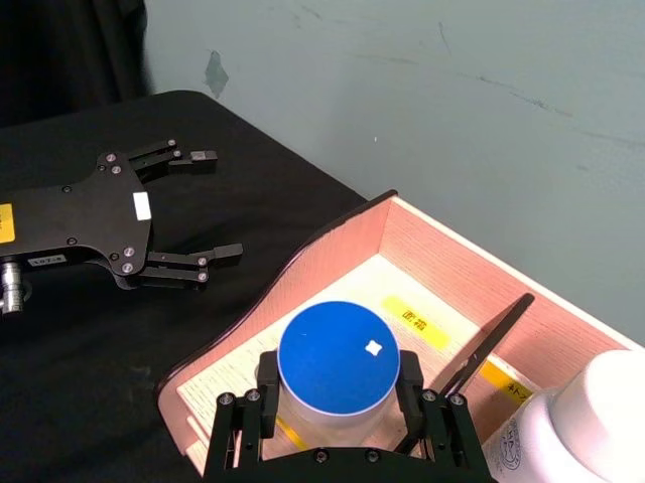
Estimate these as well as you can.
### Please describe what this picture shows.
A black gripper is positioned around a container inside a wooden box, with a white bottle nearby and another robotic gripper resting over a black cloth beside a plain wall.

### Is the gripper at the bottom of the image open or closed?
Open, around a container

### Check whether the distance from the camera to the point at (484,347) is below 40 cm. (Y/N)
Y.

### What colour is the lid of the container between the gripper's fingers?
The lid is blue.

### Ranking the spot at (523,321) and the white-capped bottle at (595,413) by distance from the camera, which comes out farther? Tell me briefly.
The spot at (523,321), I'd say.

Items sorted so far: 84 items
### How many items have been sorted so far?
So far, 84 items have been sorted.

